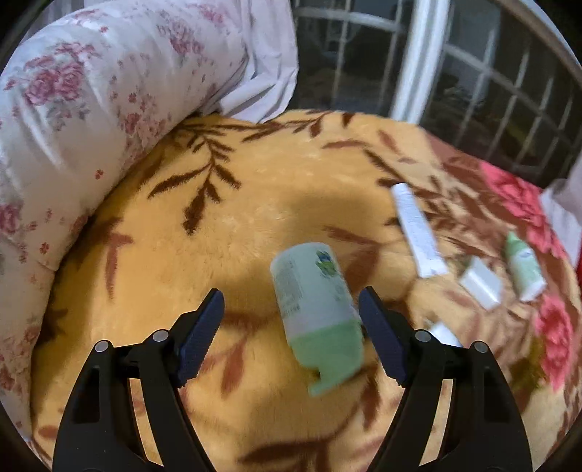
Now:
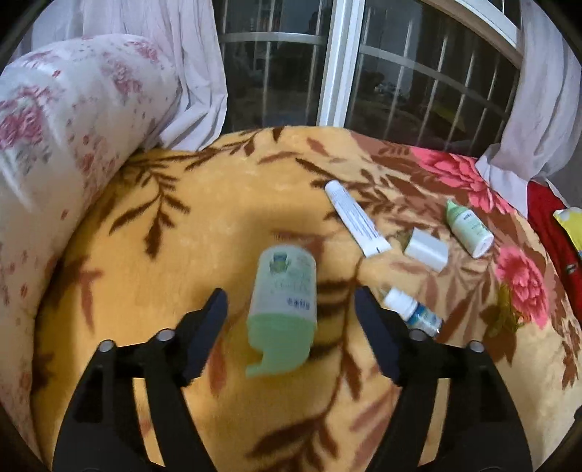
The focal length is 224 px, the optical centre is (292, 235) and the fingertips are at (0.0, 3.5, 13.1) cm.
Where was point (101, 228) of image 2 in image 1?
[140, 191]
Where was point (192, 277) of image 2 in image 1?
[228, 262]
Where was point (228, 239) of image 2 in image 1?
[277, 227]
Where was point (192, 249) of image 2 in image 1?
[235, 231]
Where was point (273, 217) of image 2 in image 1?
[330, 211]
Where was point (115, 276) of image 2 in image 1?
[145, 246]
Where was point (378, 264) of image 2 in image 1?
[429, 289]
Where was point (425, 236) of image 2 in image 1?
[480, 266]
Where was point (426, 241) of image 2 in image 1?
[481, 272]
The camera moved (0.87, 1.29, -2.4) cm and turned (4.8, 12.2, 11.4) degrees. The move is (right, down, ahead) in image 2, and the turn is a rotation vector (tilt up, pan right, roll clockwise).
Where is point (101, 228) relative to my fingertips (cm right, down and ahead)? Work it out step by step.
In image 1: (140, 191)
Lens distortion: too large to triangulate
Depth by eye ≈ 18.9 cm
Right of the camera ≈ -22.2 cm
Down from the camera ≈ -0.8 cm
From the fingertips = (right, down, depth) - fingertips = (-22.2, -0.8, 18.9) - (0.0, 3.5, 13.1) = (-22.2, -4.3, 5.8) cm
Would the fingertips close on that exact spot? no
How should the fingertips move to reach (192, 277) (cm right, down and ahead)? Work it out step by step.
In image 1: (228, 262)
Lens distortion: too large to triangulate
Depth by eye ≈ 18.4 cm
Right of the camera ≈ -9.0 cm
Down from the camera ≈ 3.8 cm
From the fingertips = (right, down, depth) - fingertips = (-9.0, 3.8, 18.4) - (0.0, 3.5, 13.1) = (-9.0, 0.3, 5.3) cm
Would the fingertips close on that exact spot? no
